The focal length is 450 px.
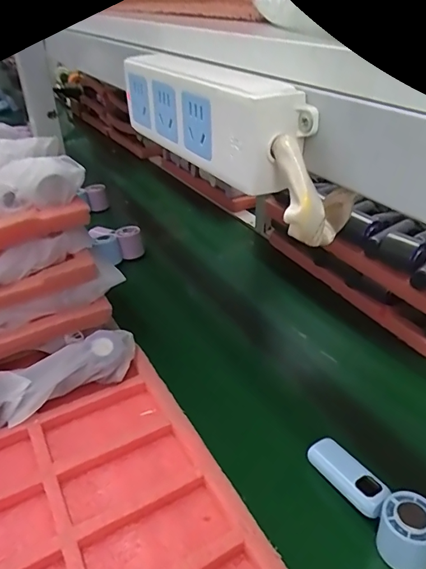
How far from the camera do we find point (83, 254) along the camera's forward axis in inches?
25.29

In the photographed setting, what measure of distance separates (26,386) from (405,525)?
0.457 m

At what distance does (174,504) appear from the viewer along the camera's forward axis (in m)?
0.482

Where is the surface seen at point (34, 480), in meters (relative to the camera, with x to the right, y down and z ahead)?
(-0.198, 0.218, 0.496)

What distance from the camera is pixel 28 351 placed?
0.629 metres

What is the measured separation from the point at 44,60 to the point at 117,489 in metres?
0.631

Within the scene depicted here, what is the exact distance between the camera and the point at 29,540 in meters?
0.449

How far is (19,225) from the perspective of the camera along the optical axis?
56.6 centimetres

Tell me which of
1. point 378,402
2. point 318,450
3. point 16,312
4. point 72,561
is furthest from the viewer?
point 378,402

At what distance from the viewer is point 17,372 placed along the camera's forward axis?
585mm

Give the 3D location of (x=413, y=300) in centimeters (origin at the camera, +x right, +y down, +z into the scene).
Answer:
(31.2, 2.5, 69.2)

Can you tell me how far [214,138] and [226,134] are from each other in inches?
0.49

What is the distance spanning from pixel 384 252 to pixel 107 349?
1.506ft

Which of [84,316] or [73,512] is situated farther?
[84,316]

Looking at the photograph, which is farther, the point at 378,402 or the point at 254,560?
the point at 378,402

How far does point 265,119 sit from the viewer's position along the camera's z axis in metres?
0.210

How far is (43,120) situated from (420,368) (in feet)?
2.446

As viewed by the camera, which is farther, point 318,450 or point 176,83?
point 318,450

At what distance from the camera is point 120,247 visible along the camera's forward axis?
987mm

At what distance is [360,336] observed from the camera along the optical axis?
2.794ft

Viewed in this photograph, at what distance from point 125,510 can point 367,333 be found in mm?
540

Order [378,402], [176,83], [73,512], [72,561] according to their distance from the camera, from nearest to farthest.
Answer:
1. [176,83]
2. [72,561]
3. [73,512]
4. [378,402]

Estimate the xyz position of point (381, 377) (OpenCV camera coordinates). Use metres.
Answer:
(0.311, 0.172, 0.823)
